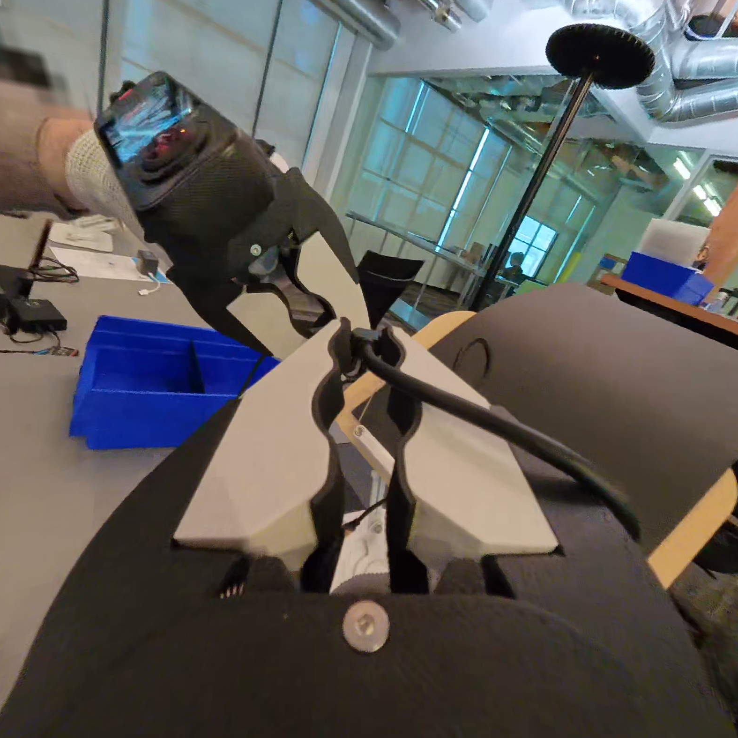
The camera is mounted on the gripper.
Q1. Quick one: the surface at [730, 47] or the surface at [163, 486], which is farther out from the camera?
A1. the surface at [730, 47]

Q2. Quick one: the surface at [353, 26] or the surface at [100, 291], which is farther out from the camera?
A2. the surface at [353, 26]

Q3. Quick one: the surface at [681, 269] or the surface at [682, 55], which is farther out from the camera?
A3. the surface at [682, 55]

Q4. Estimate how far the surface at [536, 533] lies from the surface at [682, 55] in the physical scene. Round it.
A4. 4.0 m

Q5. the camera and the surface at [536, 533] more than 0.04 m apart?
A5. yep

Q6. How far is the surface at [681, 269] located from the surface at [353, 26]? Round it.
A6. 5.1 m

